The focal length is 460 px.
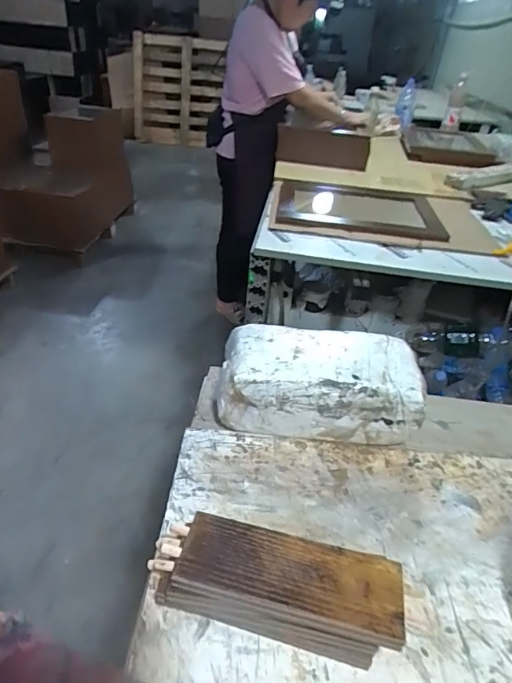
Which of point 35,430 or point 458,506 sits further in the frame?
point 35,430

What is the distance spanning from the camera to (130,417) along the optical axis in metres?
1.88

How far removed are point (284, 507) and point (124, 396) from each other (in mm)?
1631

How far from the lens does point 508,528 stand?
1.651 feet

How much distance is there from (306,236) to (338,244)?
0.09 meters

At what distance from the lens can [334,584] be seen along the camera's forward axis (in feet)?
1.23

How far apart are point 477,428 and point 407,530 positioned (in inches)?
9.08

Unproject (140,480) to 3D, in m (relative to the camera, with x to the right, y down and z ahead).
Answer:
(-0.397, 0.480, 1.585)

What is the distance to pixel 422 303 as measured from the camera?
4.911 ft

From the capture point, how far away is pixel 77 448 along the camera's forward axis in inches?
68.61

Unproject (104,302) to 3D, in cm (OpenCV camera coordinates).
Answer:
(-90.7, -23.2, 274.6)

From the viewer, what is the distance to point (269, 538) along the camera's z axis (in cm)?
40.0

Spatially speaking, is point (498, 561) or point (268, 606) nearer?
point (268, 606)

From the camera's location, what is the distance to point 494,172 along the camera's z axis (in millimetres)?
1676

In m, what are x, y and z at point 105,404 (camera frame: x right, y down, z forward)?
(-0.646, 0.272, 1.976)

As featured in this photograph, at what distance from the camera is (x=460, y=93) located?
7.051 feet

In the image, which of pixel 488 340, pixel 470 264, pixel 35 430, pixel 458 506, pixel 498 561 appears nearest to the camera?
pixel 498 561

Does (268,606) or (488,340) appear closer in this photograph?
(268,606)

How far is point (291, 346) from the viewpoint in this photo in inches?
22.32

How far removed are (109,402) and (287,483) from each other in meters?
1.61

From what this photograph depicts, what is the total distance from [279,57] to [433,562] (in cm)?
147.2

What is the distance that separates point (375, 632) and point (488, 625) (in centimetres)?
14.6

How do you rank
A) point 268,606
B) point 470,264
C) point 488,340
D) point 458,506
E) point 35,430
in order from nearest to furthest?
point 268,606 → point 458,506 → point 470,264 → point 488,340 → point 35,430
